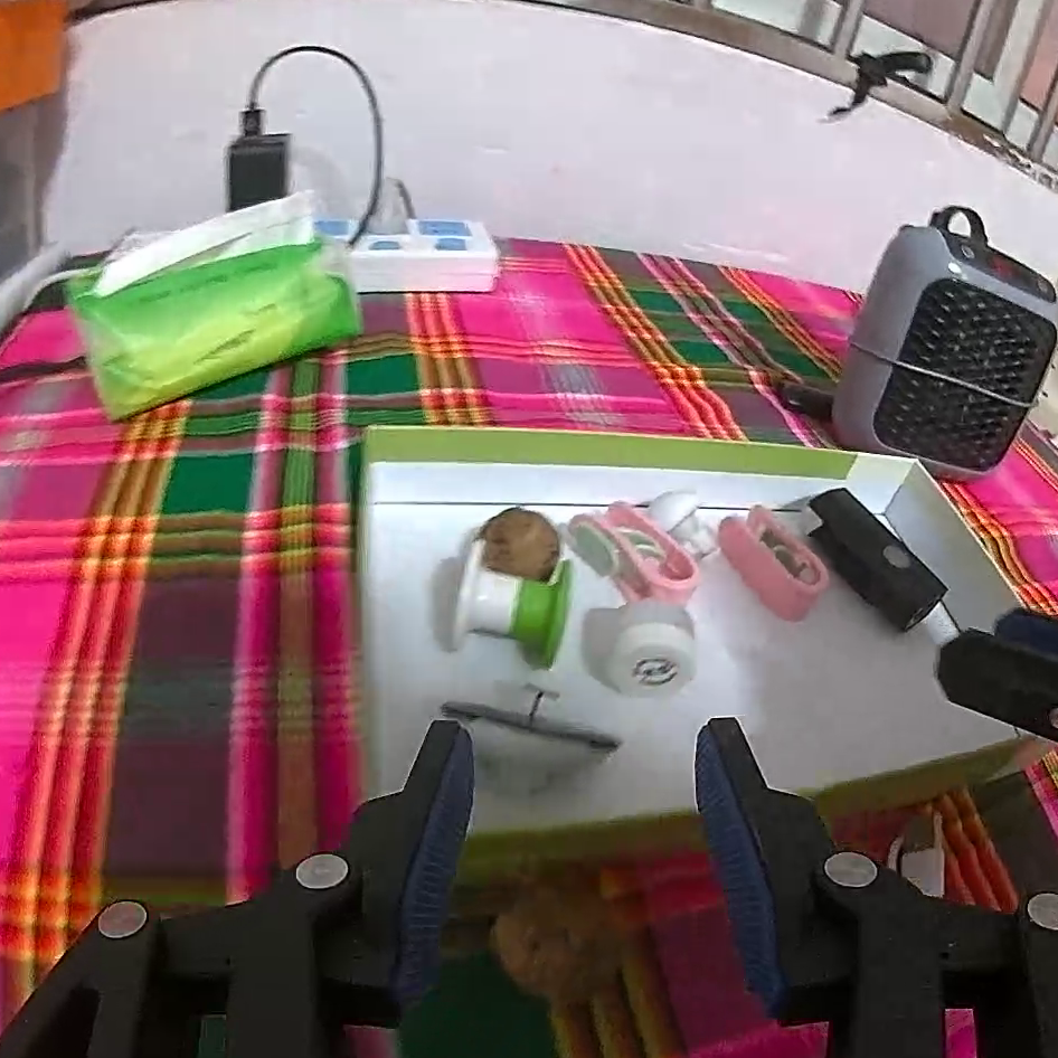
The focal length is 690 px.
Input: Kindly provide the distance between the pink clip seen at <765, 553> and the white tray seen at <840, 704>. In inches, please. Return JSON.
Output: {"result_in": 2.4}
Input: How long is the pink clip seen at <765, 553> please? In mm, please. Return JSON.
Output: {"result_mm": 43}
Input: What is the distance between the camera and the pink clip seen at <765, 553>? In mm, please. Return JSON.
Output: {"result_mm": 248}
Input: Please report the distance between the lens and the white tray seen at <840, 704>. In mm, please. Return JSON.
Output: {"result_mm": 226}
